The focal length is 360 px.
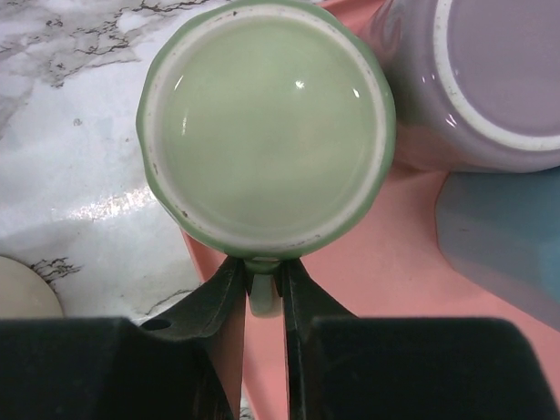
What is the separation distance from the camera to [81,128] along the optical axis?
191mm

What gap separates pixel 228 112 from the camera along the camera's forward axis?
0.103 m

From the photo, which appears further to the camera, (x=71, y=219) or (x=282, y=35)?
(x=71, y=219)

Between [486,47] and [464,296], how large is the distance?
0.495ft

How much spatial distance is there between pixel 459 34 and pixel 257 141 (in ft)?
0.220

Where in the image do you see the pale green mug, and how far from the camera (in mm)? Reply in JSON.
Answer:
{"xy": [265, 124], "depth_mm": 104}

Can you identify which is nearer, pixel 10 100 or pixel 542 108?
pixel 542 108

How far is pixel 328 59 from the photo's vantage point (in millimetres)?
102

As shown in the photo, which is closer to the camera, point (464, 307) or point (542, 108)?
point (542, 108)

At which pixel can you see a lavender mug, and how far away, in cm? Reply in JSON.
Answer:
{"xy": [496, 72], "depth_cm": 10.5}

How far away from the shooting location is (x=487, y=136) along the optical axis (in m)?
0.109

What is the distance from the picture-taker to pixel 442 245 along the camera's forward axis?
0.199 m

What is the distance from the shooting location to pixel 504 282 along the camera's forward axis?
0.493ft

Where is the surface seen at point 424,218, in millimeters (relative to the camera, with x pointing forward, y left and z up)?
(201, -82, -5)

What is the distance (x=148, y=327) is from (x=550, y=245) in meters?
0.125

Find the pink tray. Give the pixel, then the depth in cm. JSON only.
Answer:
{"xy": [396, 301], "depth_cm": 20.8}

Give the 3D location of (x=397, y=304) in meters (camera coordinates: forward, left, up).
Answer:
(0.208, -0.069, -0.055)

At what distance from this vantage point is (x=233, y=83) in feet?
0.336

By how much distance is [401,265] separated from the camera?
0.205 metres

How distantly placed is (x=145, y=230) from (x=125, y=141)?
0.050m
